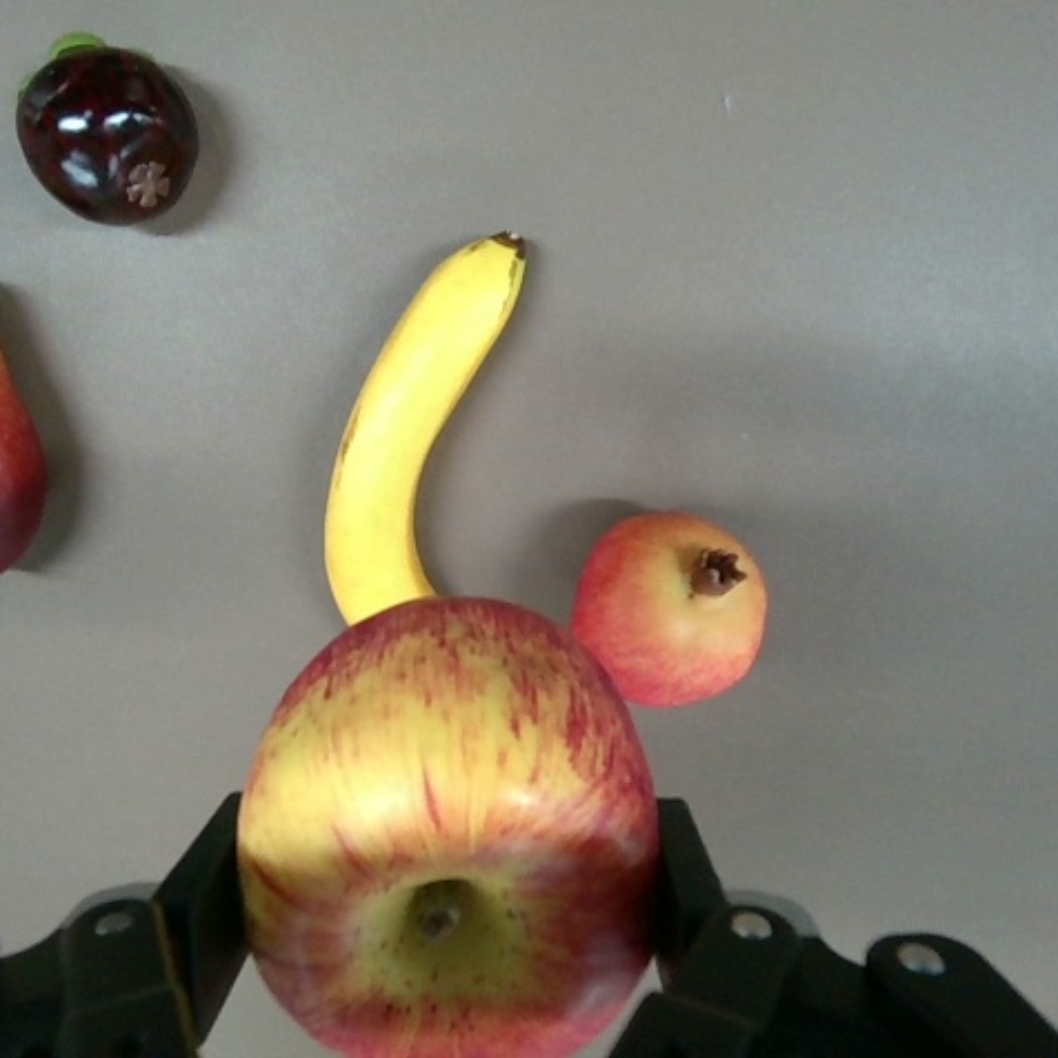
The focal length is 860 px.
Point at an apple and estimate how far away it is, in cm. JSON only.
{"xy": [450, 845], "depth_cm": 12.0}
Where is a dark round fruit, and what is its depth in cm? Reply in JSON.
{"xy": [105, 118], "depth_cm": 29.7}
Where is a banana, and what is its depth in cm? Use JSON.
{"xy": [450, 325], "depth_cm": 32.7}
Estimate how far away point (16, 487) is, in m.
0.338
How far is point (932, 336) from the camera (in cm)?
36.6
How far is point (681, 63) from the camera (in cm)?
33.8
